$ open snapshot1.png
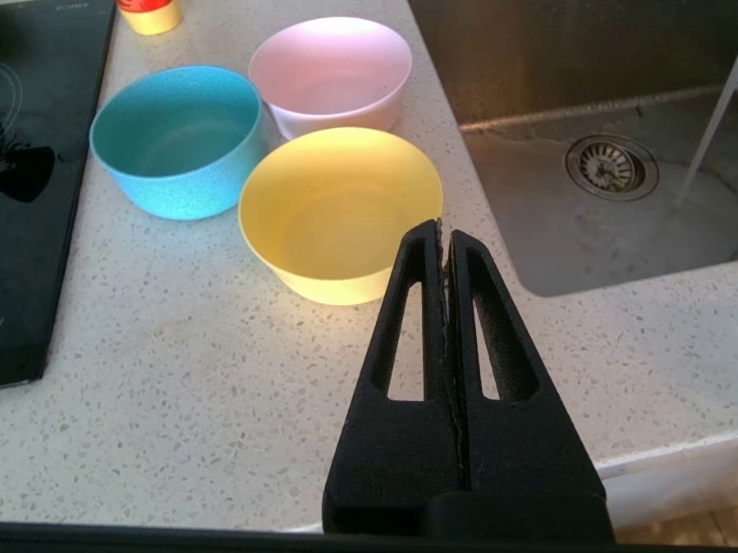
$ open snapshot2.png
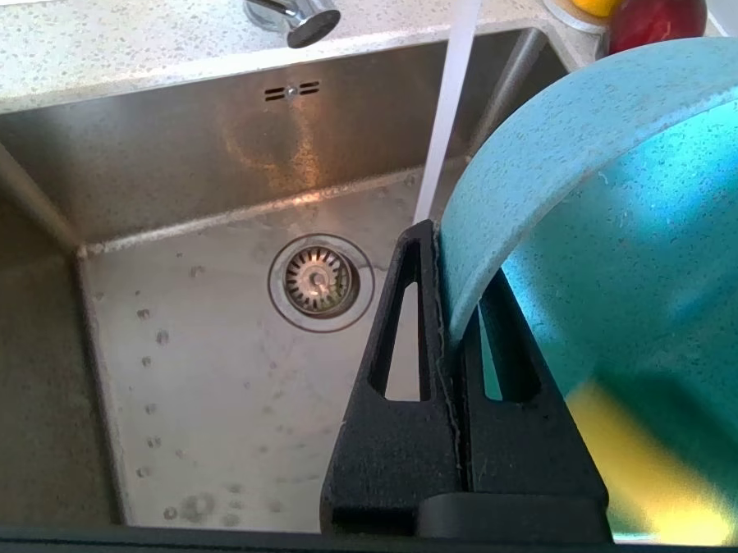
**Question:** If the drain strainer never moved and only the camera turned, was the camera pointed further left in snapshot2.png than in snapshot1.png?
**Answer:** no

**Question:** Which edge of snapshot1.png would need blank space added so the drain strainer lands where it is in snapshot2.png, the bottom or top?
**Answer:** top

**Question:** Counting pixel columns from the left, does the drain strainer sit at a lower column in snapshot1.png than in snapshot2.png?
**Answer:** no

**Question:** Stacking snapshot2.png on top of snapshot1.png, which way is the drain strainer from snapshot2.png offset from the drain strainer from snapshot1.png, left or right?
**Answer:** left

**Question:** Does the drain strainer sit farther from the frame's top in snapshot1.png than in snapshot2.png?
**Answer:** no

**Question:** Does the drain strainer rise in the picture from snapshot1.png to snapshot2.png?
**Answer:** no

